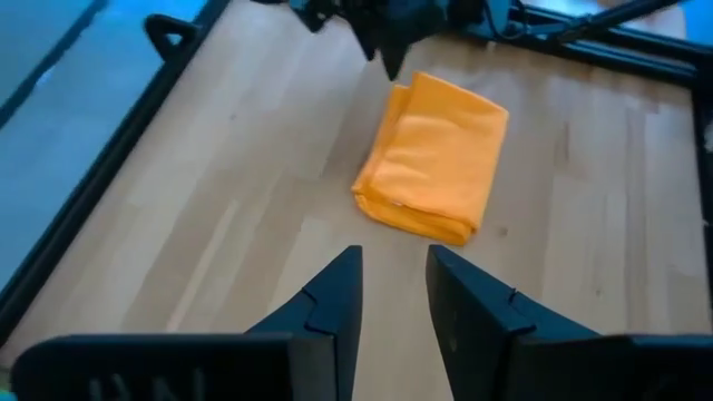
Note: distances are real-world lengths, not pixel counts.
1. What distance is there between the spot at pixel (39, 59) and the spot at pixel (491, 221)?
Estimated: 2036mm.
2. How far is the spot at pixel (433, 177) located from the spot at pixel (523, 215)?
~118mm
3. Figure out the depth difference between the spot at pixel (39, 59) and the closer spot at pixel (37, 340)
Around 1204mm deeper.
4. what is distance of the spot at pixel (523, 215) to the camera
It's about 437mm away.
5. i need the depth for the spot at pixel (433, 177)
440mm or so.
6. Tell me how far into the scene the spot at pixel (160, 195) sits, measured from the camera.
430mm, roughly.
